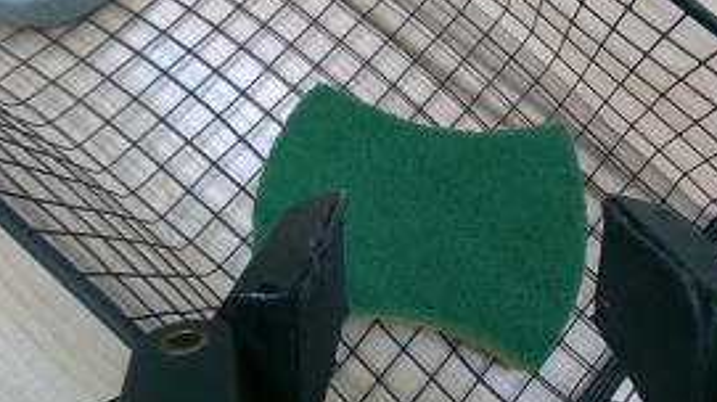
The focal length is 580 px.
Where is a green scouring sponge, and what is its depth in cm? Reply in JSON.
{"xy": [448, 223], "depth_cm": 17.2}
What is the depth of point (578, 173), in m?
0.179
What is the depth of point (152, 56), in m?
0.208
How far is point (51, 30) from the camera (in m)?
0.208
